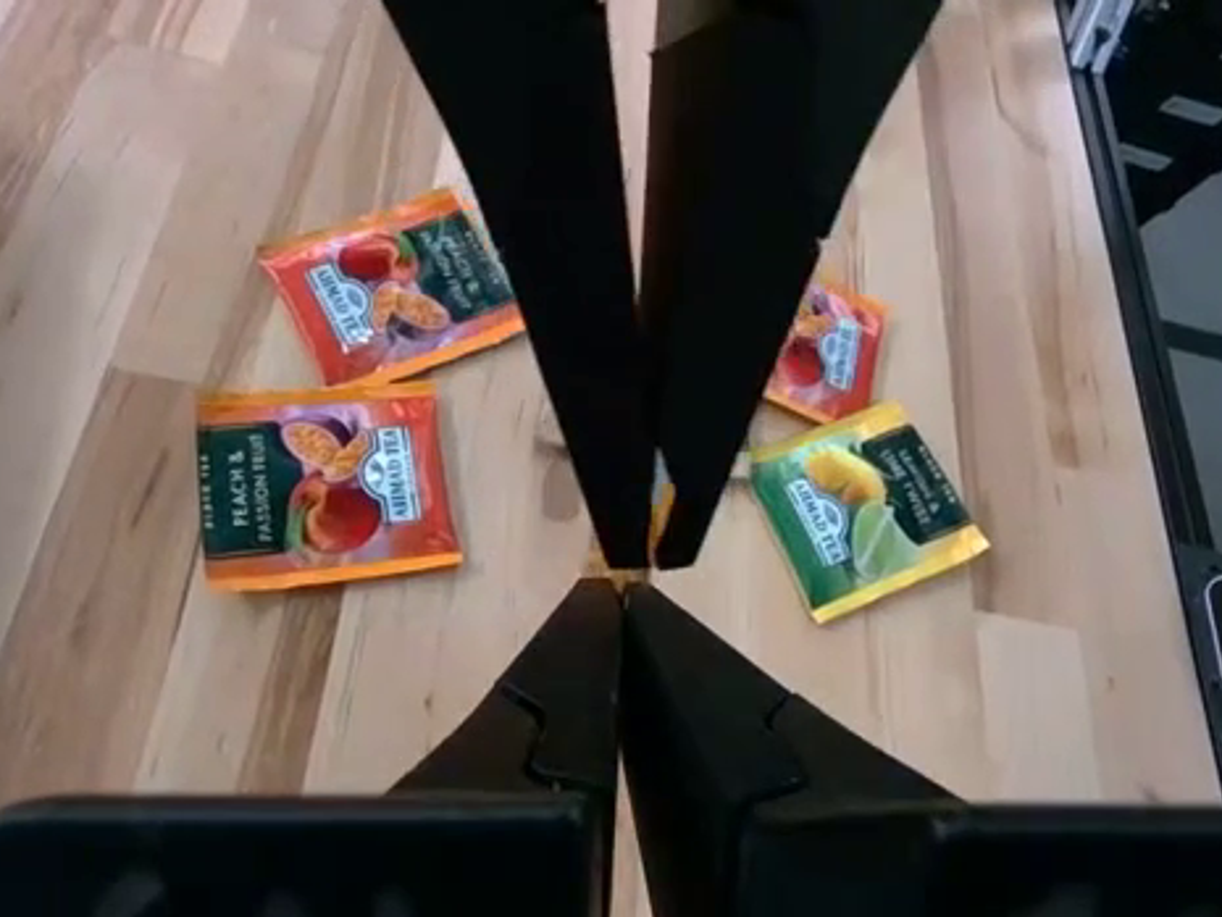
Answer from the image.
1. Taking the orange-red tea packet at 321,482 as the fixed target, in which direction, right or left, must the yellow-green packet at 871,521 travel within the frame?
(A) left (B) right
(A)
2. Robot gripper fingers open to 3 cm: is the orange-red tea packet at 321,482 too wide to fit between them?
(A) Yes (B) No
(A)
